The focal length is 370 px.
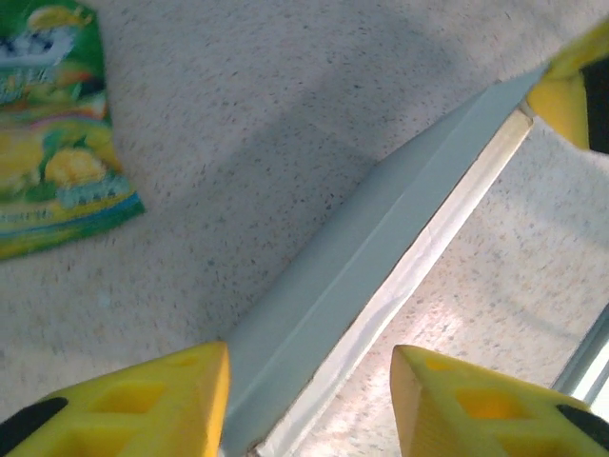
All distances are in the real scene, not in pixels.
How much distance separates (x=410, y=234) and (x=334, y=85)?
0.678ft

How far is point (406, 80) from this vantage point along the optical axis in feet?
1.072

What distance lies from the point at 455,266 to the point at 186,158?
227mm

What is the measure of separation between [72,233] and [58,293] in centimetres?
4.1

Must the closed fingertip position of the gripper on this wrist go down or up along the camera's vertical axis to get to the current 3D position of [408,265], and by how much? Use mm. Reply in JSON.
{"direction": "up", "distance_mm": 20}

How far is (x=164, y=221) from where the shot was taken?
0.854 ft

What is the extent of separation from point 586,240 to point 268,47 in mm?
330

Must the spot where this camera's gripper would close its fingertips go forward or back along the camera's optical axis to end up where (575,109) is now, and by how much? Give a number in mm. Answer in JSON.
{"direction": "forward", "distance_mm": 52}

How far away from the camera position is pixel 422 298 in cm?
28.9

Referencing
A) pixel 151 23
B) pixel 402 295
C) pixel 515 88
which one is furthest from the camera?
pixel 151 23

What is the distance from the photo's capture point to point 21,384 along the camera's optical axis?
224 mm

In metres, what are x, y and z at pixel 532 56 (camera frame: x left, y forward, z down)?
(-0.227, 0.364, -0.170)

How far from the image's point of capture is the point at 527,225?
0.323 metres

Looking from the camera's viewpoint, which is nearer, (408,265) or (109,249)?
(408,265)

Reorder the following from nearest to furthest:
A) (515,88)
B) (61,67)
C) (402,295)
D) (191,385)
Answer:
1. (191,385)
2. (402,295)
3. (515,88)
4. (61,67)

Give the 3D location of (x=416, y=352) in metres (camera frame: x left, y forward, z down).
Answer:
(-0.025, 0.083, 0.028)

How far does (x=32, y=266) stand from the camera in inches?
9.34

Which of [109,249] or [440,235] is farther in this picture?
[109,249]

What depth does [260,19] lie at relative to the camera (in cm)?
30.8

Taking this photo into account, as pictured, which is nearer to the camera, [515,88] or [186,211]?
[515,88]

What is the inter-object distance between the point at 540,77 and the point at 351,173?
156 mm

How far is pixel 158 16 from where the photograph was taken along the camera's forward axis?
0.290 meters

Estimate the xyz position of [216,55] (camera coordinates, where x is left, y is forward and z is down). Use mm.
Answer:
(70, 294, -137)

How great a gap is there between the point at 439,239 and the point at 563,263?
0.248 meters

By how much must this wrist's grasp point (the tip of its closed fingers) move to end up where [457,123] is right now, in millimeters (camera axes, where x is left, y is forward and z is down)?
(-74, 87, -85)

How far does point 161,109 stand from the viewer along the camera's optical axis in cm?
27.6

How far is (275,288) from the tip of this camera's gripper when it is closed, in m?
0.160
